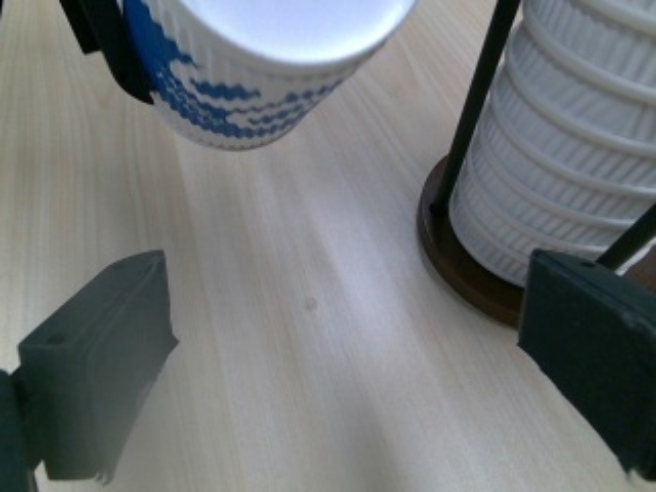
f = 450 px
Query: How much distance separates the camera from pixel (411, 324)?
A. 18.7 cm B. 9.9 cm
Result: A.
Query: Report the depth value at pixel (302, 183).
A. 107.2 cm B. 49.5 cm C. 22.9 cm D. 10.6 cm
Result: C.
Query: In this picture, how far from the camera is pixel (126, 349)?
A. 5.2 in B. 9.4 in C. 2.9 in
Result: C.
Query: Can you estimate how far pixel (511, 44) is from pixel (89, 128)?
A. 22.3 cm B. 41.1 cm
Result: A.
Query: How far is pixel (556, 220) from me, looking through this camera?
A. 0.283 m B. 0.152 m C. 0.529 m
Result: B.
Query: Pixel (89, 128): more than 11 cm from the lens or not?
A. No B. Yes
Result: B.
